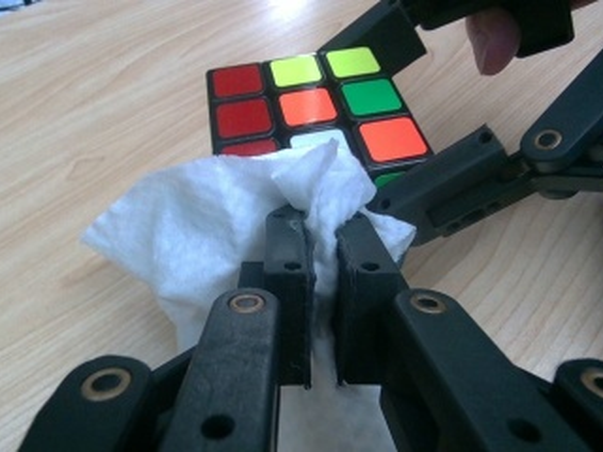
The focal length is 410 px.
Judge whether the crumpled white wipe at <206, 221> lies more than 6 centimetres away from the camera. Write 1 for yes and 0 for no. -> 1
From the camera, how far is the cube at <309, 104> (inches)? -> It's about 4.5 inches away.
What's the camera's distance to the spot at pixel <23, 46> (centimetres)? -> About 27.3 centimetres from the camera.
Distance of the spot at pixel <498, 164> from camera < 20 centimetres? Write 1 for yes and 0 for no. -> 1
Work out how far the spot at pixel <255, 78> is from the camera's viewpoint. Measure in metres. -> The depth is 0.119 metres.
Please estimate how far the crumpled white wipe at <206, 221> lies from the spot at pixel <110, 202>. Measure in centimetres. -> Around 13.0 centimetres, point to point.
